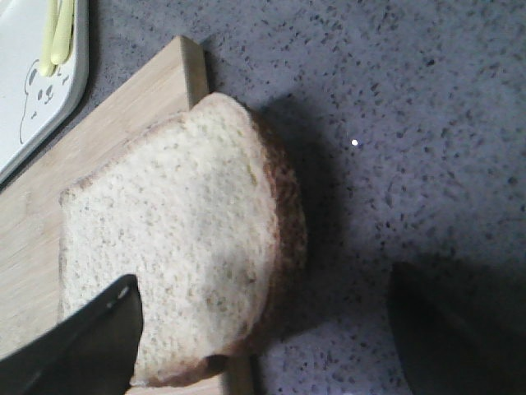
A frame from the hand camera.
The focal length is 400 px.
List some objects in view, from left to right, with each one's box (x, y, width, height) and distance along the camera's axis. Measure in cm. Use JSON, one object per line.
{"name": "wooden cutting board", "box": [0, 36, 252, 359], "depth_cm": 20.7}
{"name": "white plastic tray", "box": [0, 0, 89, 183], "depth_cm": 37.1}
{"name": "bread slice", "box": [60, 93, 246, 293], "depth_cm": 14.9}

